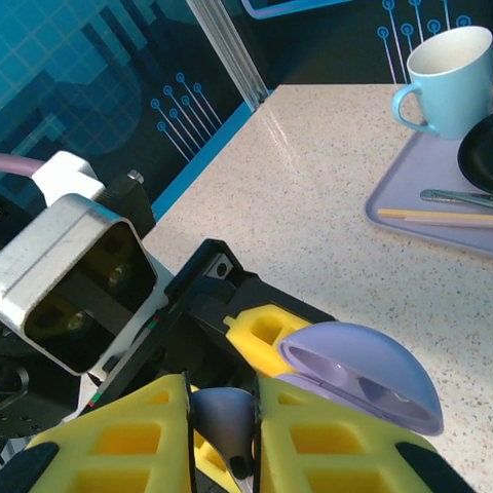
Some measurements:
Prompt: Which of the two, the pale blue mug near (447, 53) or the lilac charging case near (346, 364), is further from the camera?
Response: the pale blue mug

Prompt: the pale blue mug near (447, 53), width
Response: 9.6 centimetres

